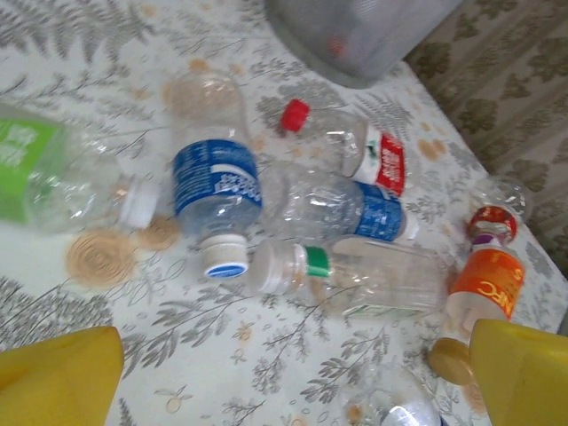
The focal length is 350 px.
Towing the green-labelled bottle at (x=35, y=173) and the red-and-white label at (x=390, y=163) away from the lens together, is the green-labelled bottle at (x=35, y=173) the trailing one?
yes
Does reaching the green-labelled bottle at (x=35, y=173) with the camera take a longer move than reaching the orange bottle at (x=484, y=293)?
no
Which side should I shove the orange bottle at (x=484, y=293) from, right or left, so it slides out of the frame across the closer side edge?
left
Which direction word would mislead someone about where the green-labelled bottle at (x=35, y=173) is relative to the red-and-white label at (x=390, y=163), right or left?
right
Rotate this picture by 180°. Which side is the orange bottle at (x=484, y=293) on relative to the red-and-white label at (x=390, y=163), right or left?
left
